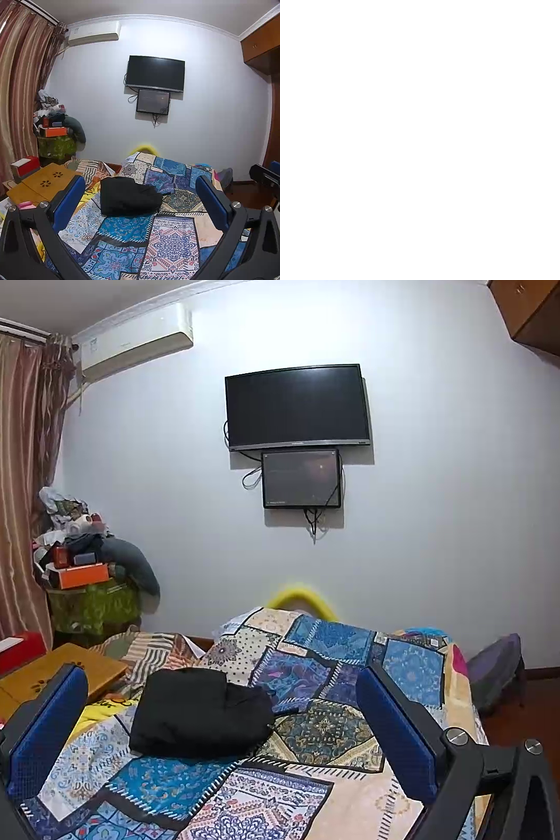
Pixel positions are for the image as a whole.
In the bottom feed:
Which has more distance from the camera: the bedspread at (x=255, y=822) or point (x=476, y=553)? Point (x=476, y=553)
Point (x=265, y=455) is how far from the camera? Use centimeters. Around 154.6 cm
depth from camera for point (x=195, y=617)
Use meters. Around 1.861 m
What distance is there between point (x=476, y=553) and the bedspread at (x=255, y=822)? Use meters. Around 1.609 m
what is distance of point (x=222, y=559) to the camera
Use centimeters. Around 175.8 cm
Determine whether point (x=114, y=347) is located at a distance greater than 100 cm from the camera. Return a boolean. True
